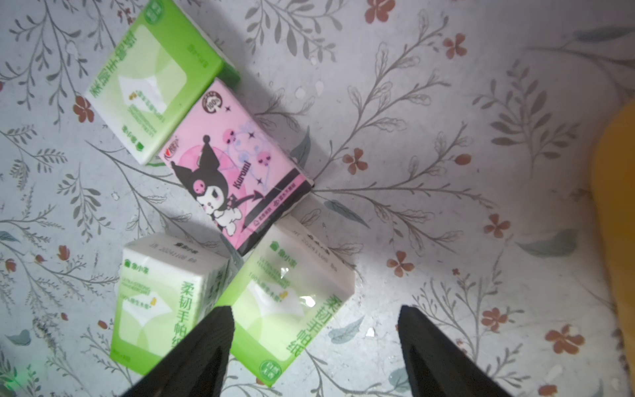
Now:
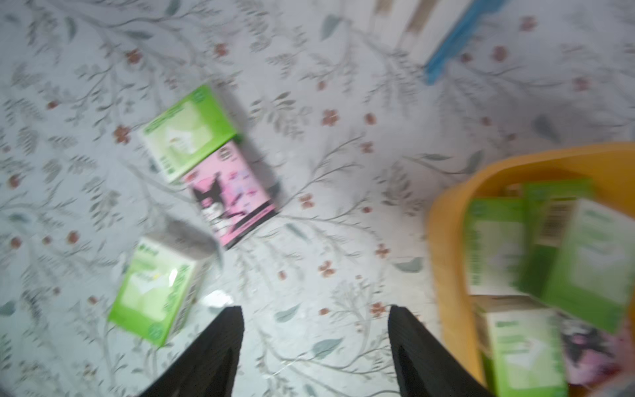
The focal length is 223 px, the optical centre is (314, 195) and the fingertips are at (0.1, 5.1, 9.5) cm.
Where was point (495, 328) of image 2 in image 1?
out of view
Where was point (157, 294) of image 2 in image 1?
[160, 325]
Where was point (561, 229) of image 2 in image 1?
out of view
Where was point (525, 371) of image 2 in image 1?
out of view
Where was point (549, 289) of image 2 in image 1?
out of view
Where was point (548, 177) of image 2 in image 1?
out of view
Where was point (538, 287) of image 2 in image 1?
out of view
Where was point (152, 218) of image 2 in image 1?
[145, 217]
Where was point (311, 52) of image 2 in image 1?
out of view
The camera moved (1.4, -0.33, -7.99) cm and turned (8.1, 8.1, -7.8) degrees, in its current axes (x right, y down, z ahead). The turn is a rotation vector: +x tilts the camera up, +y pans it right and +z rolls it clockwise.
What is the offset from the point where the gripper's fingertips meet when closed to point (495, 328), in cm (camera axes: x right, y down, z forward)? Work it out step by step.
In image 1: out of view, so can't triangulate
Depth ≈ 17.3 cm
Right of the camera ≈ 14.1 cm
Down from the camera ≈ 9.7 cm
From the fingertips = (right, down, depth) - fingertips = (14.1, 9.7, 17.3) - (0.1, 5.1, 9.5) = (14.0, 4.6, 7.8) cm
Between the fingers? no
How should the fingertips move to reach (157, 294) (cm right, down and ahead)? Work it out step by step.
In image 1: (160, 325)
Lens distortion: small
Corrected for the turn = (160, 325) rotated by (-8.1, -8.1, 7.8) degrees = (64, 362)
Parallax in x = 64 - 157 = -93 px
Pixels from centre = 64 - 314 = -250 px
Depth = (focal length · move right - pixels from centre · move ahead) / parallax = (223 · 1.4 - (-250) · (-7.99)) / (-93) = (312.2 - 1997.5) / (-93) = -1685.3 / (-93) = 18.1 cm
Right of the camera ≈ -12.8 cm
Down from the camera ≈ 7.6 cm
From the fingertips = (right, down, depth) - fingertips = (-12.8, 7.6, 18.1) - (0.1, 5.1, 9.5) = (-12.9, 2.5, 8.6) cm
Between the fingers? no
